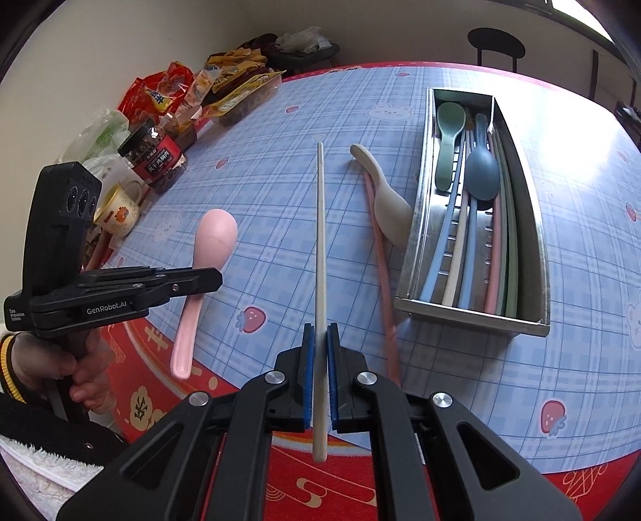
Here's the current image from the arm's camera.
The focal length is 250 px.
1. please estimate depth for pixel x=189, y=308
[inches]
Pixel x=189, y=308 sits about 6.6 inches away.
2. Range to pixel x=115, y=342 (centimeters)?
Around 26.1 centimeters.
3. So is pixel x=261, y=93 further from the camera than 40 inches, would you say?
no
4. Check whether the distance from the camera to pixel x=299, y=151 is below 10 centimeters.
no
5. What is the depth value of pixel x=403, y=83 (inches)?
Estimated at 12.7 inches.
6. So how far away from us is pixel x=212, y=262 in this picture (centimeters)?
Approximately 18.3 centimeters.
